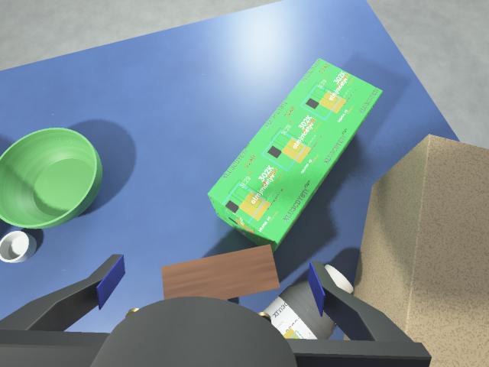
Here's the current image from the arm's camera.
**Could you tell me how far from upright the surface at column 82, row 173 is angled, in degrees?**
90

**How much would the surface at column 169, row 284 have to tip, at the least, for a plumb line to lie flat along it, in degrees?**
90

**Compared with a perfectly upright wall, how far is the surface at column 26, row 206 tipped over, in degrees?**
44

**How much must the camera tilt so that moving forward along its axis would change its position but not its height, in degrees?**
69

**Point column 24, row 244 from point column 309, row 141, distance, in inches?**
11.9

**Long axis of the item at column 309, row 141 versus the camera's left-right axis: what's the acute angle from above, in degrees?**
54

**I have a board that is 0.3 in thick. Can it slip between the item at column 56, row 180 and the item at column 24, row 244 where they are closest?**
Yes.

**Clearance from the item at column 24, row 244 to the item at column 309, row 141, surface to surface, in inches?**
7.4

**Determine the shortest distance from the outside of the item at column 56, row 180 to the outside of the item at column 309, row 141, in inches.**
4.7

